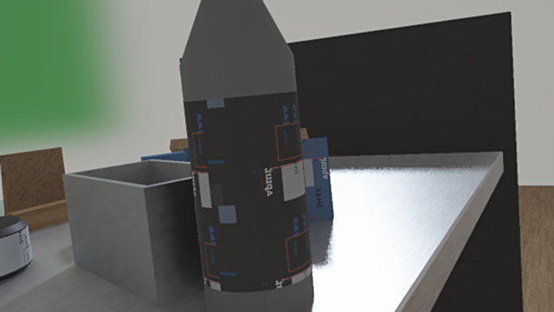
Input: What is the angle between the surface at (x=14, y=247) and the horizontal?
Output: approximately 90°
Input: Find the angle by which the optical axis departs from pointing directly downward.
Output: approximately 83°
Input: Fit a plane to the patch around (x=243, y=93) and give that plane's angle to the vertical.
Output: approximately 1°
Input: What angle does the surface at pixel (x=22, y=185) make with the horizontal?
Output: approximately 90°
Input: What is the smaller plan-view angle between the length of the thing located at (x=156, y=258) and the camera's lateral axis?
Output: approximately 50°
